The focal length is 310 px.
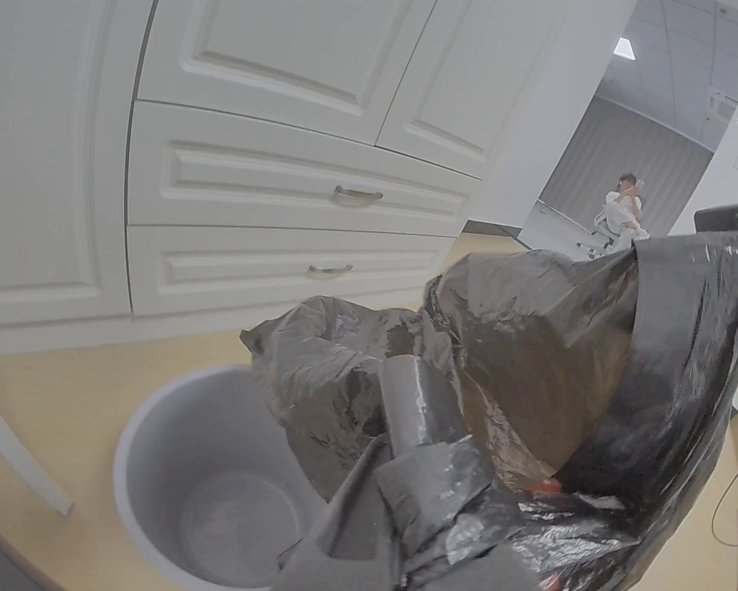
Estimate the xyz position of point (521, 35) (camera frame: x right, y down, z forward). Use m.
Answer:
(0.328, -0.582, 0.512)

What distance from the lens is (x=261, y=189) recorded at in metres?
0.497

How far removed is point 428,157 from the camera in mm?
636

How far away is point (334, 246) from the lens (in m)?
0.668

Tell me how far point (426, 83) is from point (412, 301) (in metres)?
0.651

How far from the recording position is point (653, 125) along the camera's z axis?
3572 mm

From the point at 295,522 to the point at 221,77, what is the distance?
2.038 ft

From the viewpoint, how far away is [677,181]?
3489 mm

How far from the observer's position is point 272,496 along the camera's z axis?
1.377 ft

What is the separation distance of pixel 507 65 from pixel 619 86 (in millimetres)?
5570

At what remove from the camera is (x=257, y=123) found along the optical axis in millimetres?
418

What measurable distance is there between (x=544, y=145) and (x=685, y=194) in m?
4.354

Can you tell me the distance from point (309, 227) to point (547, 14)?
29.50 inches

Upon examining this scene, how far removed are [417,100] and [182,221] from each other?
1.535ft

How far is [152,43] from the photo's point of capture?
0.273m

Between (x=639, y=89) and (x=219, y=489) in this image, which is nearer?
(x=219, y=489)

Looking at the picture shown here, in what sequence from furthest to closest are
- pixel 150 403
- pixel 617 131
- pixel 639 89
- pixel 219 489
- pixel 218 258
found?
pixel 617 131, pixel 639 89, pixel 218 258, pixel 219 489, pixel 150 403

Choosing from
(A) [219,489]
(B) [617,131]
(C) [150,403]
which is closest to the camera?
(C) [150,403]

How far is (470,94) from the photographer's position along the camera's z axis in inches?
22.56

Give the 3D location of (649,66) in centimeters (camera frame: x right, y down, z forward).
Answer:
(368.7, -306.6, 252.1)

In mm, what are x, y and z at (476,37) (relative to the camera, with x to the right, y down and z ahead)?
(201, -511, 478)

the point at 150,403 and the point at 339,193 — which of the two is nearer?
the point at 150,403

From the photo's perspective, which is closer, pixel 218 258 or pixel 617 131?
pixel 218 258
